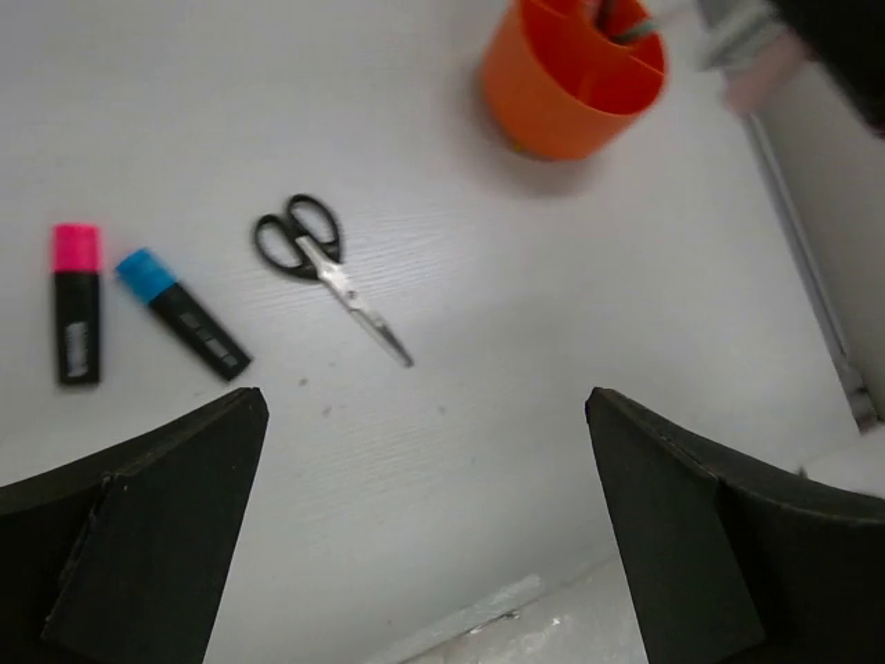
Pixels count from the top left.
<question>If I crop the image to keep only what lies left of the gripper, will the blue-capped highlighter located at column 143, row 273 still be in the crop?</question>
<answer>yes</answer>
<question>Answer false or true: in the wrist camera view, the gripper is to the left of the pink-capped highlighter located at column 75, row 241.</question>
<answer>false</answer>
